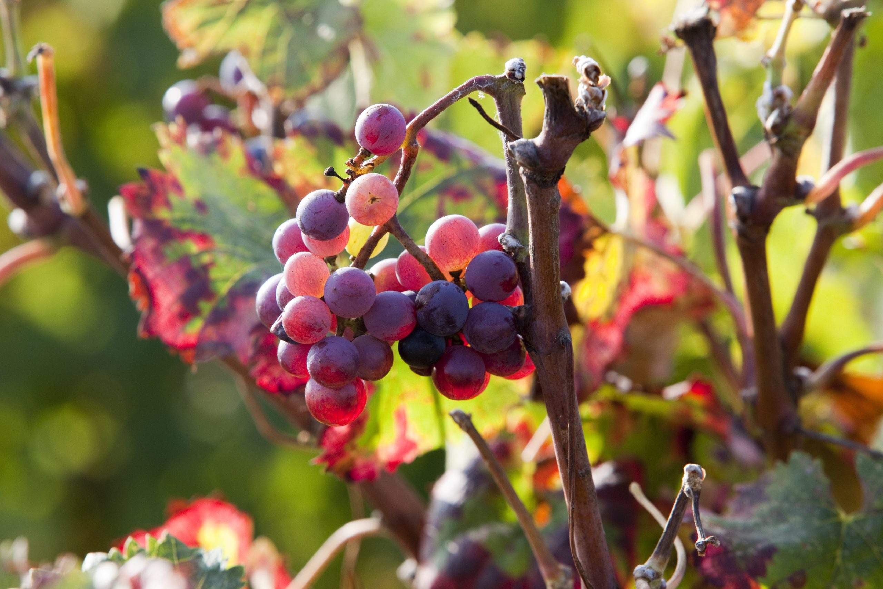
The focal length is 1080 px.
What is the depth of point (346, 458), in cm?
36.4
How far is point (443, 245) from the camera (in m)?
0.264
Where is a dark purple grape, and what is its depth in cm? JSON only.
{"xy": [268, 301], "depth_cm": 28.0}
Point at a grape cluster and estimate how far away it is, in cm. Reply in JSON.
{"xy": [388, 295], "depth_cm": 26.1}
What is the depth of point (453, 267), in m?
0.267
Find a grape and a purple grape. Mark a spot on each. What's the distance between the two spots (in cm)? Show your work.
Grape: at (336, 402), depth: about 26.1 cm
Purple grape: at (442, 308), depth: about 25.4 cm
Gap in the image plane: about 3.4 cm
Depth gap = 26.1 - 25.4 = 0.7 cm
Total distance = sqrt(gap in the image plane^2 + depth gap^2) = sqrt(3.4^2 + 0.7^2) = 3.5 cm
